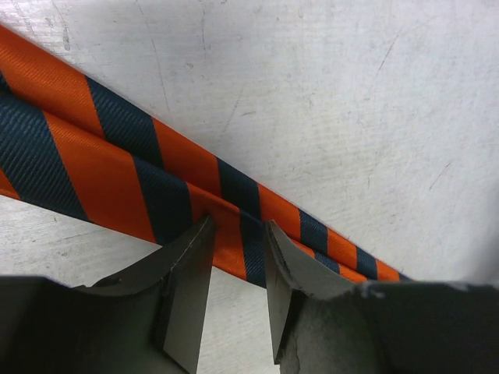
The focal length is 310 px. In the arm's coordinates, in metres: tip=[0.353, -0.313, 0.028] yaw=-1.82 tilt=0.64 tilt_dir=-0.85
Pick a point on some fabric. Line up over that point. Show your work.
Fabric: pixel (87, 157)
Spot straight below the gripper: (235, 223)
Offset right in the picture ~ -0.060 m
Offset up in the picture ~ 0.040 m
Picture right, in the arm's axes = (cos(yaw), sin(yaw)) = (cos(-1.82), sin(-1.82)) = (-0.247, -0.969)
Picture up, in the arm's axes = (-sin(yaw), cos(yaw)) = (0.969, -0.247)
Move = offset right * picture right + offset up * picture up = -0.060 * (-0.247, -0.969) + 0.040 * (0.969, -0.247) = (0.054, 0.048) m
Target = tip + move = (0.353, -0.313) + (0.054, 0.048) = (0.407, -0.265) m
Length of the move = sqrt(0.054**2 + 0.048**2) = 0.072 m
Lined up already (within 0.02 m)? 0.072 >= 0.02, so no
